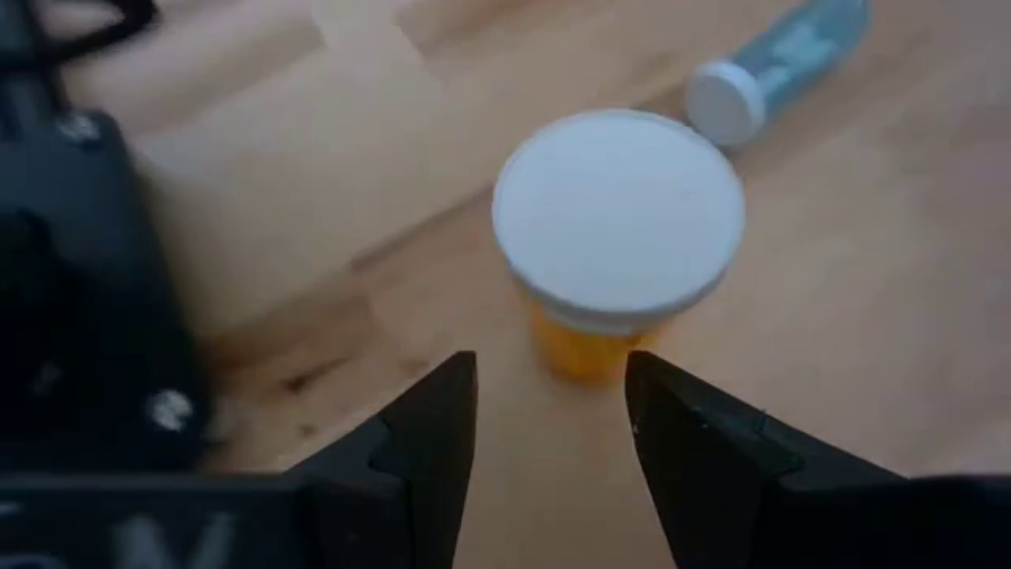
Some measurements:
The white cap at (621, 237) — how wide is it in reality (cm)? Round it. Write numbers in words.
five centimetres

